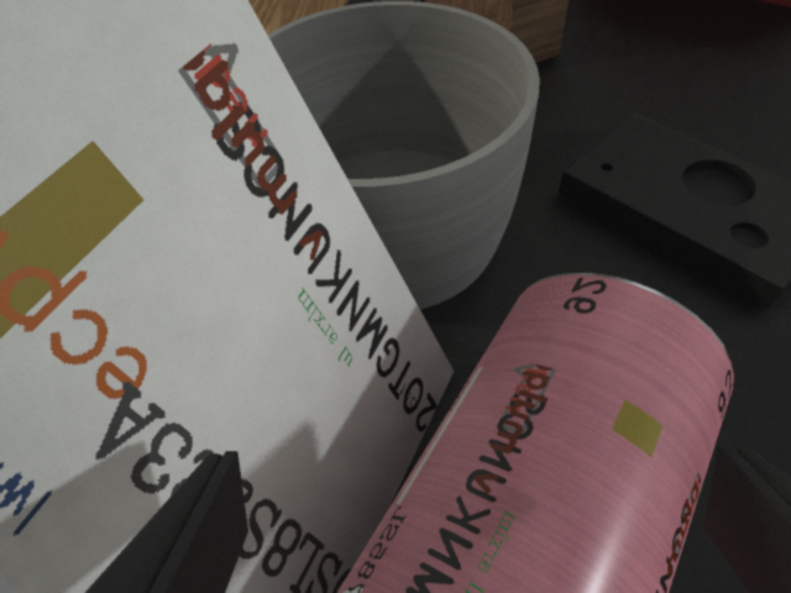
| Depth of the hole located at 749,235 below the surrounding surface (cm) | 0.4 |
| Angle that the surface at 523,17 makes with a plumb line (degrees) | 0 |
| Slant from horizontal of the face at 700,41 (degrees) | 0 |
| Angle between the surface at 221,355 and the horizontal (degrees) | 68 |
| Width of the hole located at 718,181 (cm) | 3.0 |
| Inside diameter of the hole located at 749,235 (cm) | 1.4 |
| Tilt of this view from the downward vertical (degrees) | 37 |
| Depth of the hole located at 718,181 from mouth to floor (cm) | 0.5 |
